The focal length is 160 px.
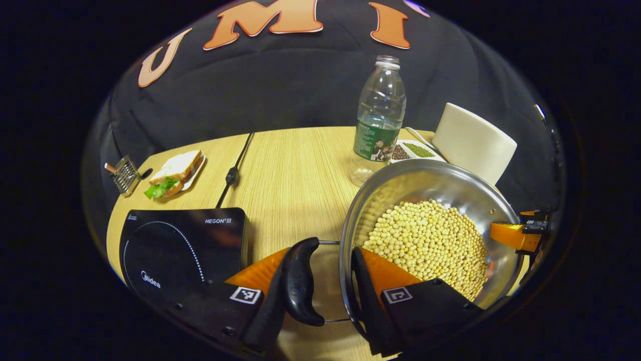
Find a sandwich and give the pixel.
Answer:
[175, 173]

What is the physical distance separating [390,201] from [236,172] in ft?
0.749

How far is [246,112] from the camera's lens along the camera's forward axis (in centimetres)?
38.4

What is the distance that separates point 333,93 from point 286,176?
323 mm

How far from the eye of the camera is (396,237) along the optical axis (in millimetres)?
158

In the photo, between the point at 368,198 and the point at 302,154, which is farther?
the point at 302,154

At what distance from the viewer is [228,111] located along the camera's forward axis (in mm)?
365

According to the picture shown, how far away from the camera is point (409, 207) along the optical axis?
0.624ft

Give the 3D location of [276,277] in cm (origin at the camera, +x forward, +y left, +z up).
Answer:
(8.4, 2.9, -7.3)

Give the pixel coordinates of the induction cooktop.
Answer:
[180,250]

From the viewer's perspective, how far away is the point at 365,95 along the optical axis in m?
0.156

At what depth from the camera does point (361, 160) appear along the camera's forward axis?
211 mm

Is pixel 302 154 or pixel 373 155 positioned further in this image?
pixel 302 154

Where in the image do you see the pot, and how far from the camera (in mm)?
(425, 225), 169 mm

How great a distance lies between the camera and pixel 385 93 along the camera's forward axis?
0.458ft

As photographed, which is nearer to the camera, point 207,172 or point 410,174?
point 410,174

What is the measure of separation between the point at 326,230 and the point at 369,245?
5.4 centimetres

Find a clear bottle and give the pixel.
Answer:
(379, 120)

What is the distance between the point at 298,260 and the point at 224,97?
480 mm

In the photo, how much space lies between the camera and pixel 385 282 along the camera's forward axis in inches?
2.92

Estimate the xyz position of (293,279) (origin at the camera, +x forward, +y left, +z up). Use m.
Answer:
(0.085, 0.017, -0.073)

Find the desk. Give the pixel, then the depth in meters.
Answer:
[295,171], 0.258 meters
